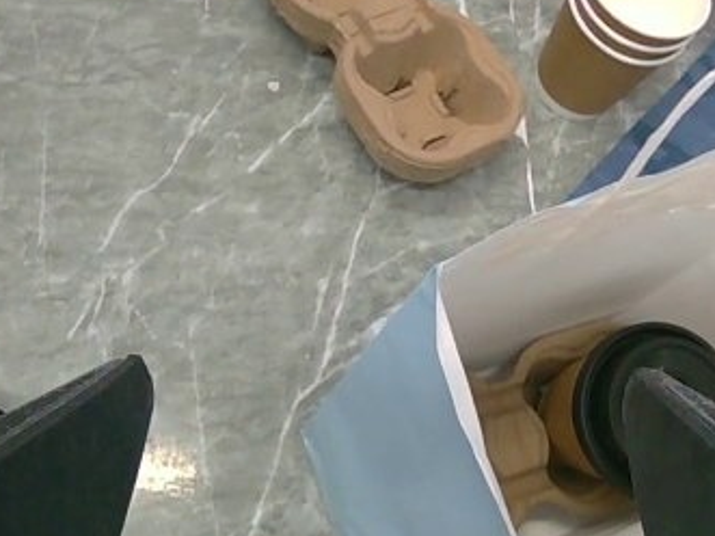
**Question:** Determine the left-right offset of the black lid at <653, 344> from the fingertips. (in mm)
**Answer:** 119 right

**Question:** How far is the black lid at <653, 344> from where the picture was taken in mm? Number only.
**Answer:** 416

